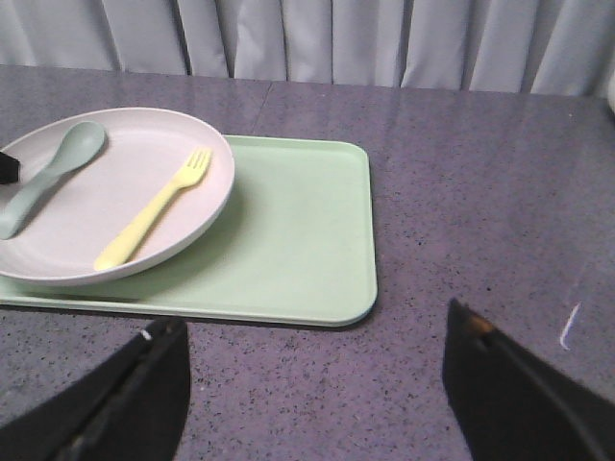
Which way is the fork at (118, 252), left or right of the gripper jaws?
left
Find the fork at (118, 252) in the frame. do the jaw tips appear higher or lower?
Lower
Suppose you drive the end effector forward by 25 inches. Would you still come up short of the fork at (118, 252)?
No
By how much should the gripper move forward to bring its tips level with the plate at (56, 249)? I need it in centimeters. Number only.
26.4
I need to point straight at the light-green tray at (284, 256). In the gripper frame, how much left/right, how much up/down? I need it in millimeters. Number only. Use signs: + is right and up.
(-21, -98)
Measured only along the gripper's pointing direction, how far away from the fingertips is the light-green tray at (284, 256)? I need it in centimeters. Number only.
26.2
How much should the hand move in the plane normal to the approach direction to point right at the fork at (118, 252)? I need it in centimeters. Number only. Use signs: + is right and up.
(-15.9, -9.3)
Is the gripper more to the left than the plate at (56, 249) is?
No
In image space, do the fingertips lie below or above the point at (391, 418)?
Above
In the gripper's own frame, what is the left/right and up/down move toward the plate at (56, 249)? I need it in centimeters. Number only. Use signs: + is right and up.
(-21.2, -9.2)
